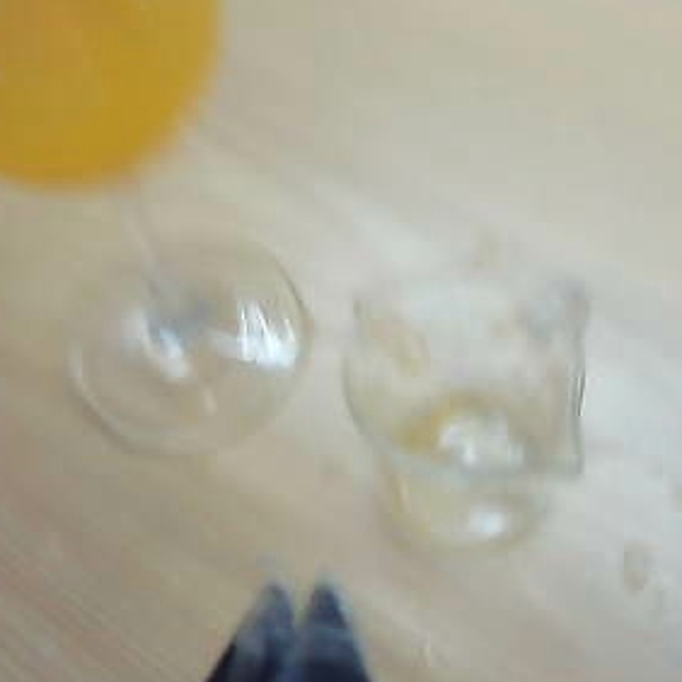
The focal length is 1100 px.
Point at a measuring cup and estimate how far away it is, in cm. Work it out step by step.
Position in the image: (465, 388)
Opposite edges: (458, 546), (467, 270)
Size in pixels = √((467 - 458)² + (546 - 270)²) = 276 px
Actual size ≈ 8.9 cm
Distance from the camera = focal length · actual size / size in pixels = 1100 · 8.9 / 276 = 35.5 cm
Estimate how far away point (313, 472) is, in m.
0.325
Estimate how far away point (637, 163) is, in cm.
38.5
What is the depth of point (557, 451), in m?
0.324
